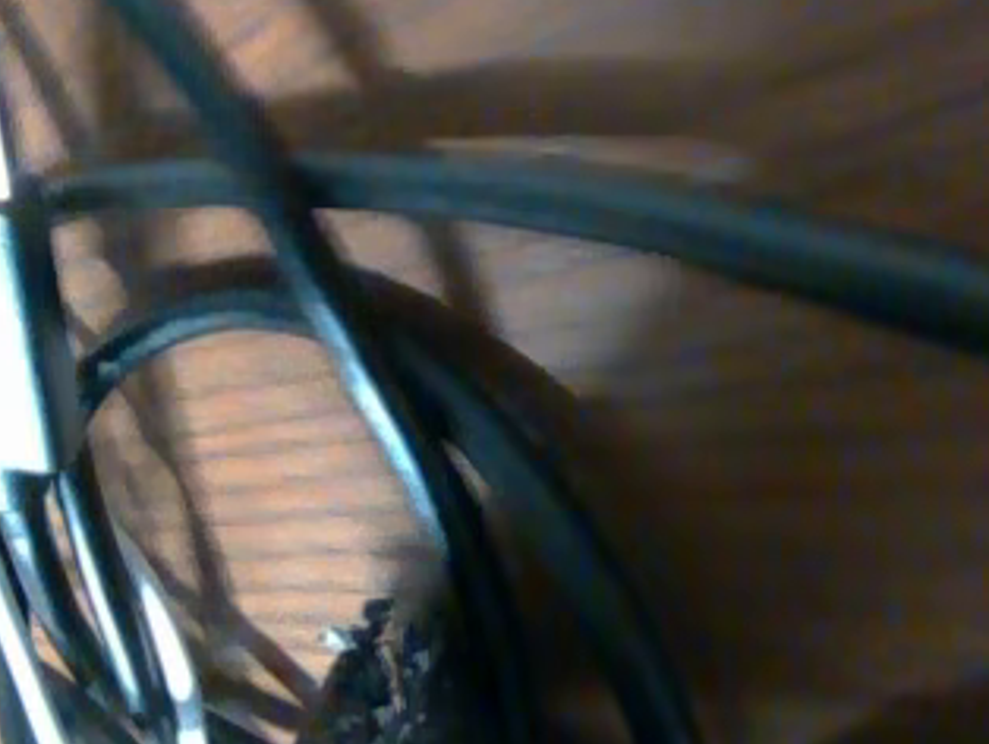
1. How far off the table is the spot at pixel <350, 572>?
Its height is 0.0 centimeters.
